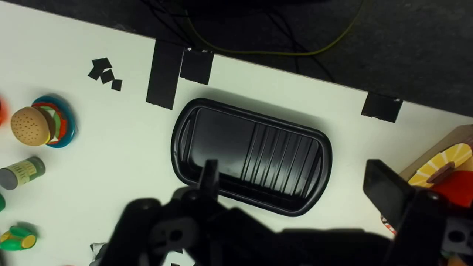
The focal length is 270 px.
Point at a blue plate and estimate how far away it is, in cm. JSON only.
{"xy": [45, 99], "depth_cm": 49.4}
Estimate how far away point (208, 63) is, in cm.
43.1
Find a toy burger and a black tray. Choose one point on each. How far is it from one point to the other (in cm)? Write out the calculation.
Toy burger: pixel (43, 121), depth ≈ 46.0 cm
Black tray: pixel (271, 152), depth ≈ 44.7 cm
Difference across the image ≈ 38.9 cm
Depth difference = 46.0 - 44.7 = 1.3 cm
Distance = √(difference across the image² + depth difference²) = √(38.9² + 1.3²) = 38.9 cm
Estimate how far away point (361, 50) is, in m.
1.077
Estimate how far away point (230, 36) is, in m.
1.151
